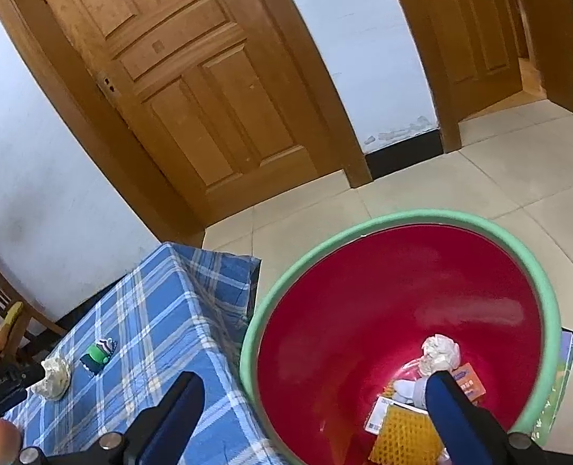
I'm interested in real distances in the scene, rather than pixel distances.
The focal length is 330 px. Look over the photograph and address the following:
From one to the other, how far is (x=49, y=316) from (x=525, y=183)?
2613 mm

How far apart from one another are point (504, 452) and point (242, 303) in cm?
45.9

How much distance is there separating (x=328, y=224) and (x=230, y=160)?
585 mm

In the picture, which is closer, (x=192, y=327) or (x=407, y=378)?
(x=192, y=327)

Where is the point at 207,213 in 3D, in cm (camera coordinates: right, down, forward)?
(-41.0, -10.5, 166.0)

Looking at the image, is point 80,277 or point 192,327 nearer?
point 192,327

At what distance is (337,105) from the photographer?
1150 millimetres

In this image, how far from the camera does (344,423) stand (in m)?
0.354

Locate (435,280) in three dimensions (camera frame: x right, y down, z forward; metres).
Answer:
(0.154, 0.047, 0.310)

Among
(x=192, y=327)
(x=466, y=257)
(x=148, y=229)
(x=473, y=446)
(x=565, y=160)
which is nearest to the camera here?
(x=473, y=446)

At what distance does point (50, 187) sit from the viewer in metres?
1.211

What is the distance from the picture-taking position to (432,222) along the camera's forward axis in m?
0.265

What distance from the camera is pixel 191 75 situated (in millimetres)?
1258

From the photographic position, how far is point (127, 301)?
389 millimetres

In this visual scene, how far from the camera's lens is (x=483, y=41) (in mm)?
1269

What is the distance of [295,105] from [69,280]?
1.492 meters

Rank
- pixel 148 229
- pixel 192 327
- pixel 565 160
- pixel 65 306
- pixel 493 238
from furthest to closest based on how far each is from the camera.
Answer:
pixel 65 306 → pixel 148 229 → pixel 565 160 → pixel 192 327 → pixel 493 238

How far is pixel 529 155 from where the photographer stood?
3.407ft

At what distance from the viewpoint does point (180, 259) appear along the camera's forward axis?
415 millimetres

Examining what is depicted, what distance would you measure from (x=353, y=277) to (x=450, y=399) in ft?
0.801

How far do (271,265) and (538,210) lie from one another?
3.251 feet

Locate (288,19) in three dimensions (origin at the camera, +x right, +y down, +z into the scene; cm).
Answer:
(-1.1, -75.1, 95.5)

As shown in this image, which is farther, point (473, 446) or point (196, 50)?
point (196, 50)
